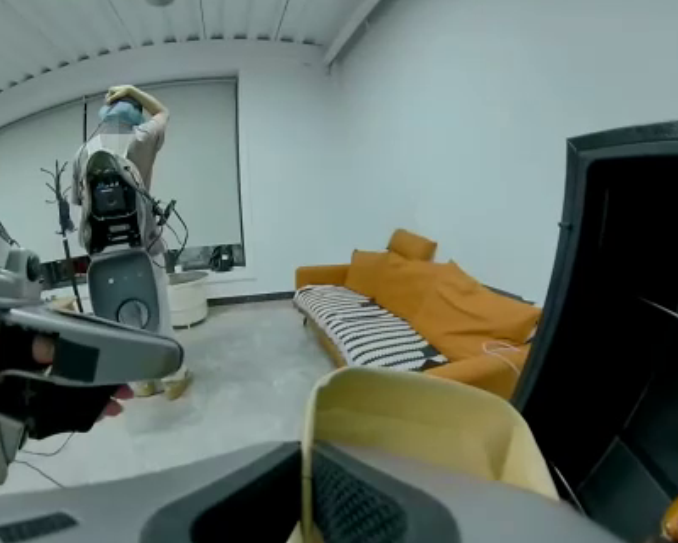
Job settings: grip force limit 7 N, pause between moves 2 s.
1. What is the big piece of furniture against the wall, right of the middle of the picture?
It is an orange sofa with a striped cover on its seat.
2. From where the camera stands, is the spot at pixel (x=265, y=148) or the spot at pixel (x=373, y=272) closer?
the spot at pixel (x=373, y=272)
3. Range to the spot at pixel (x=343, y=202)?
263 cm
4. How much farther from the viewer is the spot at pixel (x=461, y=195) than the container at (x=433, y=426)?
116 cm
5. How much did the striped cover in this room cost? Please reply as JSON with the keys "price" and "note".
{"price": null, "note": "The photo doesn't show what the striped cover cost."}
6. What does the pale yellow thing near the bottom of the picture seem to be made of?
Probably plastic
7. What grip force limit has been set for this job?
The grip force limit is set to 7 N.
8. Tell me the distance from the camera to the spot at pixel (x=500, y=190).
107 cm
